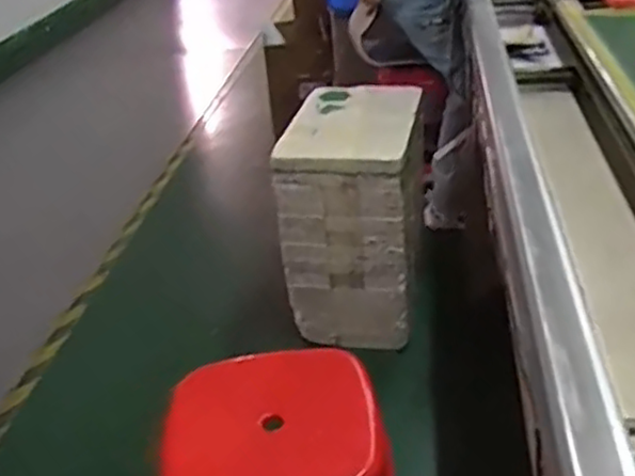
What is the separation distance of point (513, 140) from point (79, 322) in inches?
54.64

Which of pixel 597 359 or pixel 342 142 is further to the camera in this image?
pixel 342 142

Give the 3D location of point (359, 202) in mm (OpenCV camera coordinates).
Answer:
(86, -74, 1537)

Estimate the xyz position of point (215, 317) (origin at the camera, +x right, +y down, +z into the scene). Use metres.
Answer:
(-0.292, 0.227, 2.154)

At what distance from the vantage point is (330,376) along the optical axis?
3.319 feet

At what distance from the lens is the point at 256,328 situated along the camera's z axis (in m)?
2.161

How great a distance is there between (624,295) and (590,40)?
0.614 metres

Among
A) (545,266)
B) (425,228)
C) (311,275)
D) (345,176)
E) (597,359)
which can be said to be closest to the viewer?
(597,359)

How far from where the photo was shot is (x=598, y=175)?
1.053 m

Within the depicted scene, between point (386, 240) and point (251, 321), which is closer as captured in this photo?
point (386, 240)

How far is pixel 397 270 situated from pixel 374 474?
0.754 m

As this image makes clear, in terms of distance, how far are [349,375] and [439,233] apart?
109.1 cm

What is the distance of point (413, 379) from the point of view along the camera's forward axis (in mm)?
1620

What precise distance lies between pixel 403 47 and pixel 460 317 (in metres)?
0.825

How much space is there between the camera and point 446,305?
5.537 feet

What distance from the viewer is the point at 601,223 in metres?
0.946

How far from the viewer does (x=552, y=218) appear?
758 millimetres

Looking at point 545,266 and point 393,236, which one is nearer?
point 545,266

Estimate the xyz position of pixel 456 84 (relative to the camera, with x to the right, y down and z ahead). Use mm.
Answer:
(369, -407, 1953)

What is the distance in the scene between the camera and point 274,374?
3.358ft

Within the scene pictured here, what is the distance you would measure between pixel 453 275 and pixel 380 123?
0.401 meters

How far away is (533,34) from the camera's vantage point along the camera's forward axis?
1637 millimetres

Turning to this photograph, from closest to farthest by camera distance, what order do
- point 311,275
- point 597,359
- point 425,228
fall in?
point 597,359, point 311,275, point 425,228
